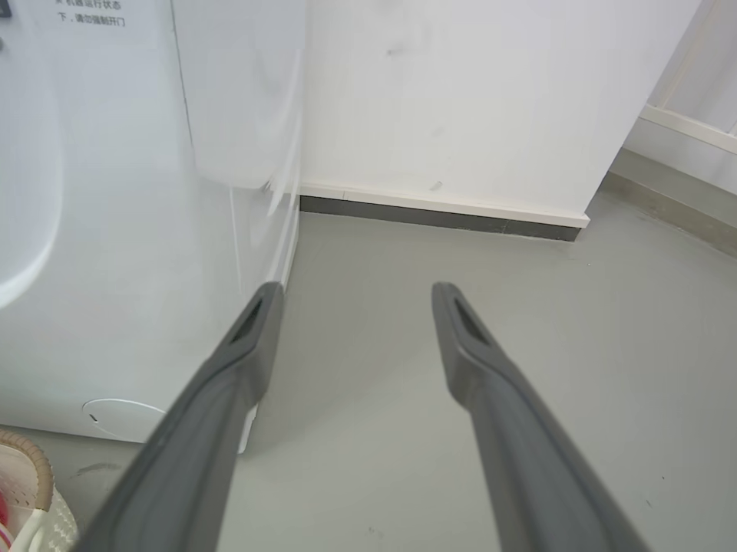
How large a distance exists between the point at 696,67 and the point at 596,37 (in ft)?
2.502

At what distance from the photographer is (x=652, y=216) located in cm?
111.7

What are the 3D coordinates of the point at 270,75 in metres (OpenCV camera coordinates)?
(-0.100, -0.206, 0.381)

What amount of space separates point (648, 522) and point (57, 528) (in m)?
0.652

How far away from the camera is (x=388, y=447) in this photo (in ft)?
1.688

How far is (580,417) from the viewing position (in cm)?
58.5

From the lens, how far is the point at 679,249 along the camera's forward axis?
994 mm

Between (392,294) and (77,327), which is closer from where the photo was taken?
(77,327)

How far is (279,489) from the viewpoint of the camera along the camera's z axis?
0.456 meters

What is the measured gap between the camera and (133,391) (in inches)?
14.13

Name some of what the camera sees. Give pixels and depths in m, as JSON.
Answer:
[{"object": "dark baseboard", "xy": [439, 218], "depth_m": 0.918}]

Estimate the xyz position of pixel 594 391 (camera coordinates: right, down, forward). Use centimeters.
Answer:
(36.8, 18.8, 62.7)

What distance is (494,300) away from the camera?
761mm

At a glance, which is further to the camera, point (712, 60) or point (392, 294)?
point (712, 60)

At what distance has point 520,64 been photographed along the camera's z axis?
0.713 metres

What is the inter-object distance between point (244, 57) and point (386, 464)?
18.97 inches

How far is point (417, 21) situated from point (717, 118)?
109.2 cm

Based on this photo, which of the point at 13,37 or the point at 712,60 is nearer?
the point at 13,37
